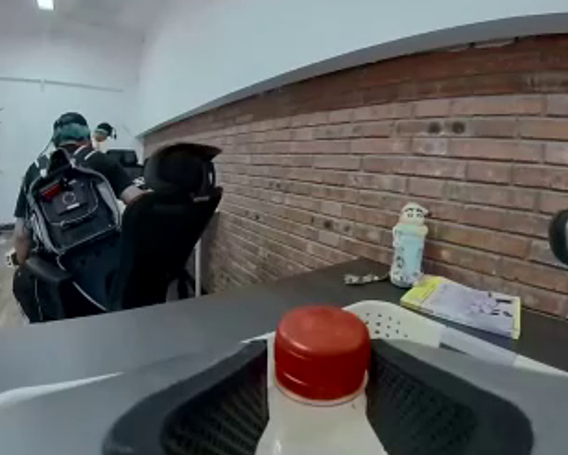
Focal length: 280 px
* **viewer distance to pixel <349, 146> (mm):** 954
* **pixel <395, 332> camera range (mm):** 276
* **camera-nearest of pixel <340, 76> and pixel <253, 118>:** pixel <340, 76>
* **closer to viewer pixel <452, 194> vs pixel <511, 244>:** pixel <511, 244>
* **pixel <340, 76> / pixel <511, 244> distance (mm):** 819
